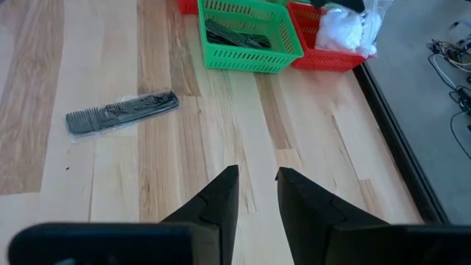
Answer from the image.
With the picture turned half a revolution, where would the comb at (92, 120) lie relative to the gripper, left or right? right
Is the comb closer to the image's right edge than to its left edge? no
